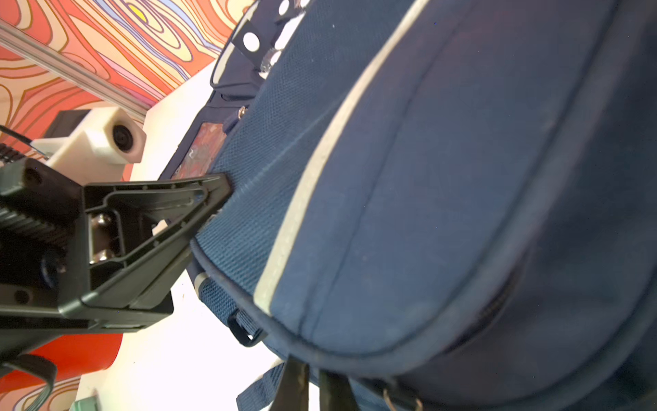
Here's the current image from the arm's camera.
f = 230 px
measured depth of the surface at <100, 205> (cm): 14
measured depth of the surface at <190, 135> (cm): 28
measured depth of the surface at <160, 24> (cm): 49
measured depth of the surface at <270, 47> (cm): 26
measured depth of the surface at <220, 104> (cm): 27
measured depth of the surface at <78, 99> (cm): 60
